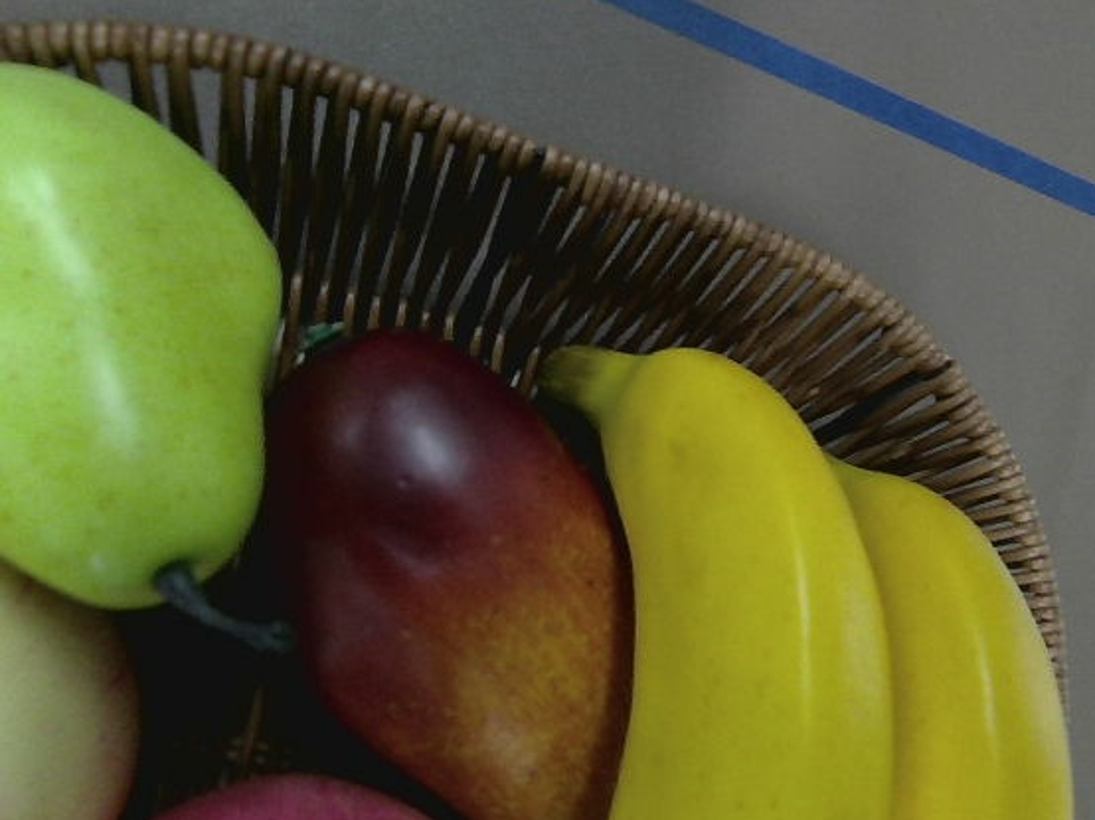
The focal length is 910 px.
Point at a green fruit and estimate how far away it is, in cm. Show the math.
Pixel: (139, 265)
Opposite edges: (140, 111), (140, 605)
Size in pixels = 605 - 111 = 494 px
True size ≈ 7.9 cm
Depth = focal length · true size / size in pixels = 910 · 7.9 / 494 = 14.6 cm
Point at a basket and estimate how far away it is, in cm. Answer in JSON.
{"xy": [410, 212], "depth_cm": 19.5}
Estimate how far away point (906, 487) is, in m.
0.179
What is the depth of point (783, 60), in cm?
25.1
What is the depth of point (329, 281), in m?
0.204
